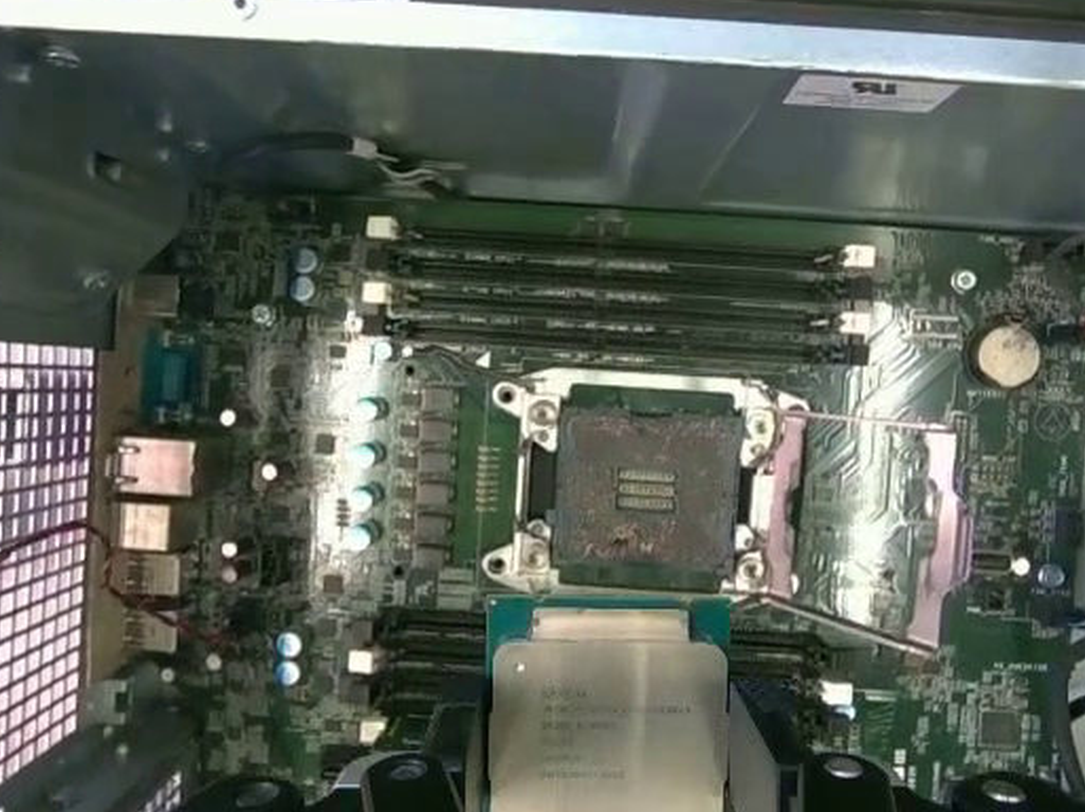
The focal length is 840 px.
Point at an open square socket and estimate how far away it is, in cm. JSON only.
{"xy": [641, 483], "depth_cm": 27.3}
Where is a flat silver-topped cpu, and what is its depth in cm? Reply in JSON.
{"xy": [603, 722], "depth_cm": 15.2}
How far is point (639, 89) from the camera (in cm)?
17.0
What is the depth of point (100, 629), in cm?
24.8
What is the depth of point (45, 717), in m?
0.225
